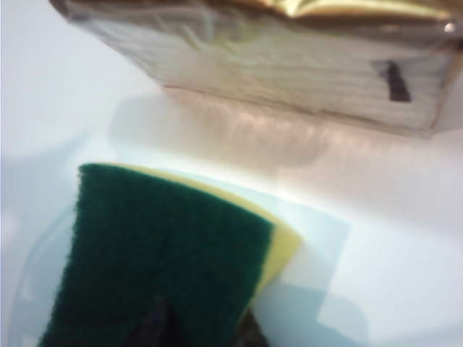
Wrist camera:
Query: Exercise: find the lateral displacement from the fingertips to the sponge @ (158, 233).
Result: 17 mm to the left.
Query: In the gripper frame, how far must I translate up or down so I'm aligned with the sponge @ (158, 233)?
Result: Jog 9 mm up.
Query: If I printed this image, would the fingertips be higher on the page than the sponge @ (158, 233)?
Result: No.
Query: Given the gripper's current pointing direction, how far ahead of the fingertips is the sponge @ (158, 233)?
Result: About 18 mm, forward only.
